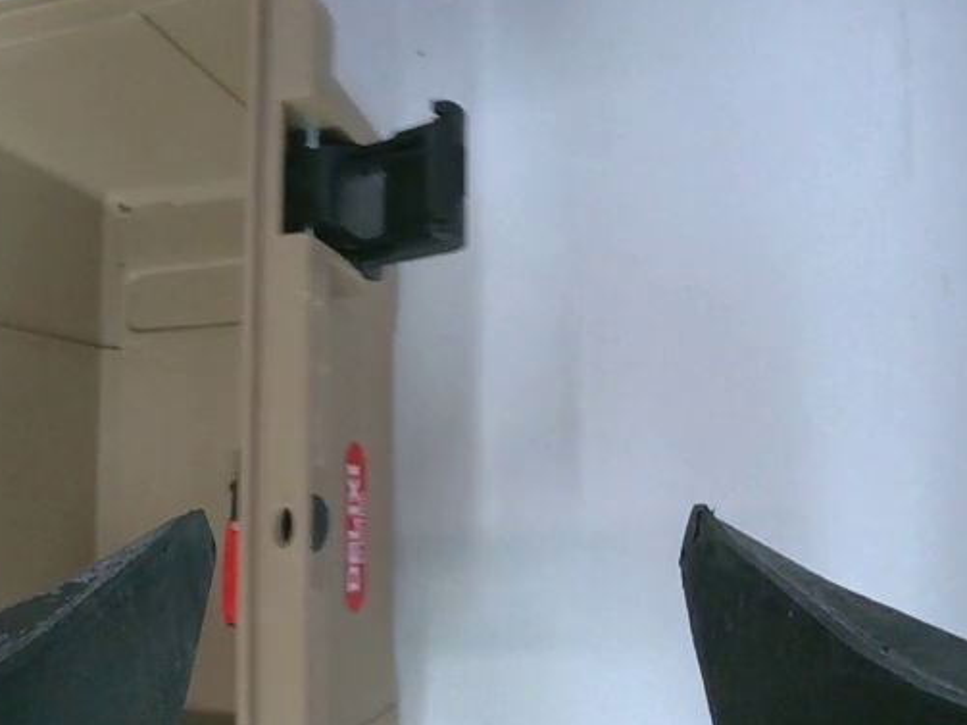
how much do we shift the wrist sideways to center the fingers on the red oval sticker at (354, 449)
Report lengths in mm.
Left: 46 millimetres
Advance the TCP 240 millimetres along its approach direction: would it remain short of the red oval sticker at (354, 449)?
No
